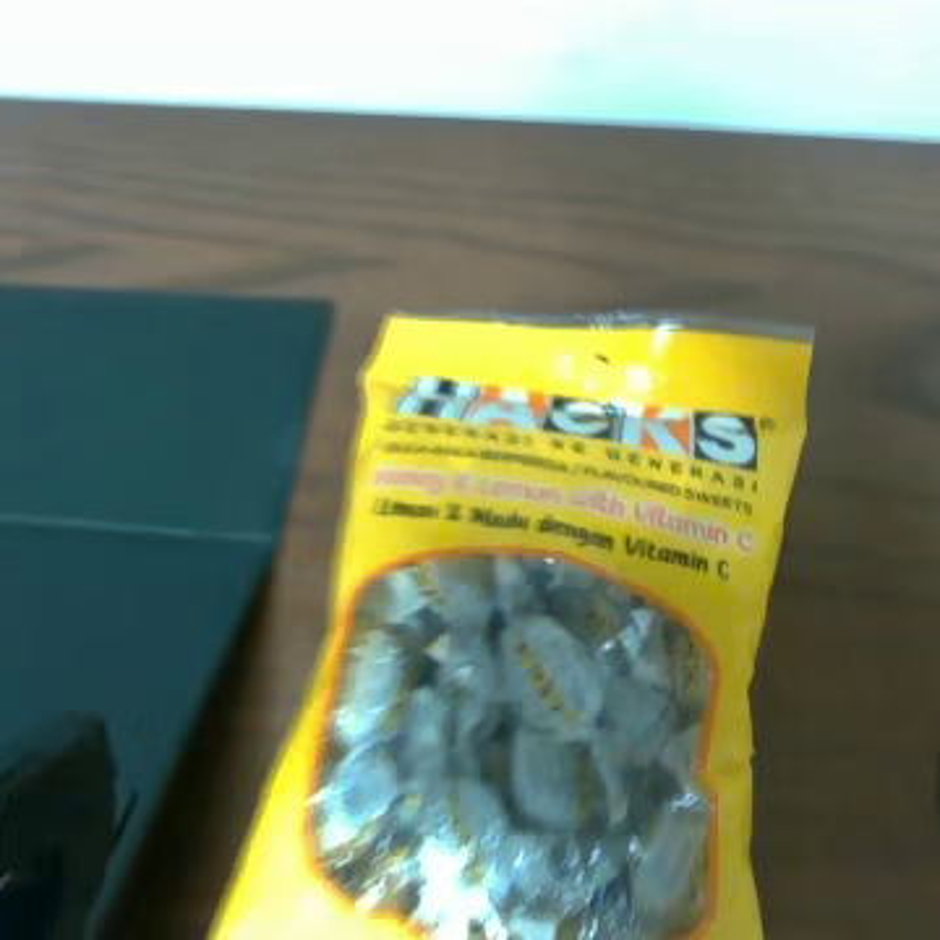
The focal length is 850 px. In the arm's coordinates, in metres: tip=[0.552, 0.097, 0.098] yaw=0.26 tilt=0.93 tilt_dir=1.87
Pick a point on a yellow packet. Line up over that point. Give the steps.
Yellow packet: at (507, 797)
Spot straight below the gripper: (536, 844)
Offset right in the picture ≈ -0.005 m
Offset up in the picture ≈ 0.008 m
Picture right, in the arm's axes = (cos(yaw), sin(yaw)) = (cos(0.26), sin(0.26)) = (0.966, 0.257)
Picture up, in the arm's axes = (-sin(yaw), cos(yaw)) = (-0.257, 0.966)
Move = offset right * picture right + offset up * picture up = -0.005 * (0.966, 0.257) + 0.008 * (-0.257, 0.966) = (-0.007, 0.006) m
Goal = tip + move = (0.552, 0.097) + (-0.007, 0.006) = (0.545, 0.103) m
Distance to move = sqrt((-0.007)^2 + 0.006^2) = 0.009 m
Lined up before the move (within 0.02 m)? 0.009 < 0.02, so yes
